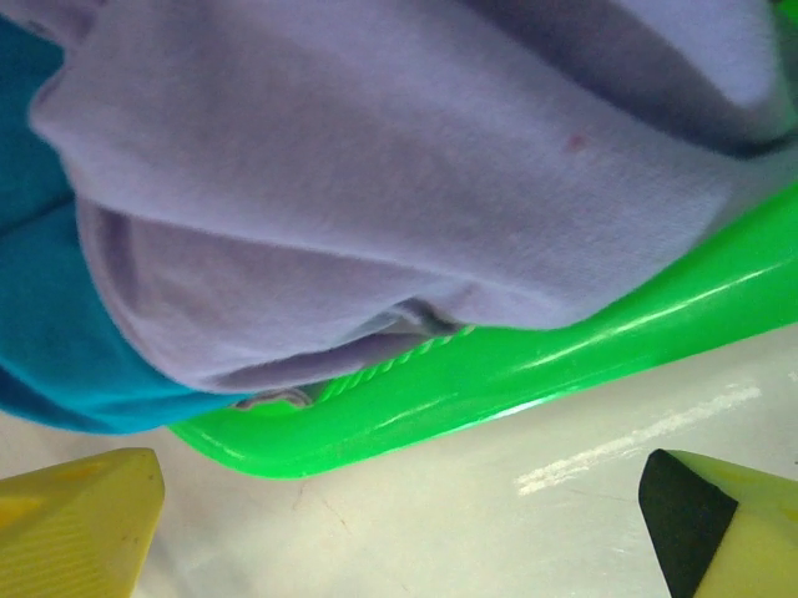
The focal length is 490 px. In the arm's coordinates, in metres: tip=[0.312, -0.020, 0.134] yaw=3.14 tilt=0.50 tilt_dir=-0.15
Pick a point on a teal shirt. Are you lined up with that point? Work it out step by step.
Teal shirt: pixel (50, 313)
Spot straight below the gripper: (475, 380)
Offset right in the picture ≈ -0.108 m
Offset up in the picture ≈ 0.013 m
Picture right, in the arm's axes = (cos(yaw), sin(yaw)) = (cos(3.14), sin(3.14)) = (-1.000, 0.002)
Picture up, in the arm's axes = (-sin(yaw), cos(yaw)) = (-0.002, -1.000)
Move = offset right × picture right + offset up × picture up = -0.108 × (-1.000, 0.002) + 0.013 × (-0.002, -1.000) = (0.108, -0.013) m
Target = tip + move = (0.312, -0.020) + (0.108, -0.013) = (0.420, -0.033) m
Length of the move = √(0.108² + (-0.013)²) = 0.109 m
Lined up (within 0.02 m)? 0.109 ≥ 0.02, so no
